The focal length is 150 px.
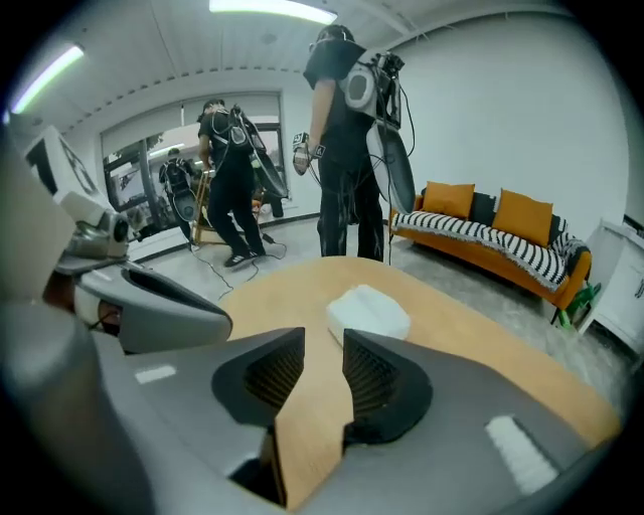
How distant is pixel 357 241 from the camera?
5.604ft

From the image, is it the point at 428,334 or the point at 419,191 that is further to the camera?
the point at 419,191

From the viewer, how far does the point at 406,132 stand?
4.888 ft

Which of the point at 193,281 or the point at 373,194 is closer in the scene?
the point at 373,194

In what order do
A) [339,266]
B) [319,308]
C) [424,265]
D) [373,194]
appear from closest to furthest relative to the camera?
[319,308] < [339,266] < [373,194] < [424,265]

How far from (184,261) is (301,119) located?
9.759 ft

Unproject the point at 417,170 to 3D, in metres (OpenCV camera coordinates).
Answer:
(1.155, -1.014, 1.542)

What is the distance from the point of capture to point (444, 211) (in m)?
1.217

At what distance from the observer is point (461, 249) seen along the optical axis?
878mm

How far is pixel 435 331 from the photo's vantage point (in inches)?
7.66

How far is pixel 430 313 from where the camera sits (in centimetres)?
22.9

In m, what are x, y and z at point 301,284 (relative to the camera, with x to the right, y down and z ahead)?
(-0.049, 0.071, 0.349)

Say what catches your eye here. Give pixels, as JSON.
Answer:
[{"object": "ceiling strip light", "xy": [272, 7]}]

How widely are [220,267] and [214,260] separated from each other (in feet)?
0.873

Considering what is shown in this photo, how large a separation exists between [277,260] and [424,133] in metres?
2.168

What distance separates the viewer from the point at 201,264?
148.4 cm

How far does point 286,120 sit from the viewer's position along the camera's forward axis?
2.122 m

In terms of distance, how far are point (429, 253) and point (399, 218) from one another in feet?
1.525
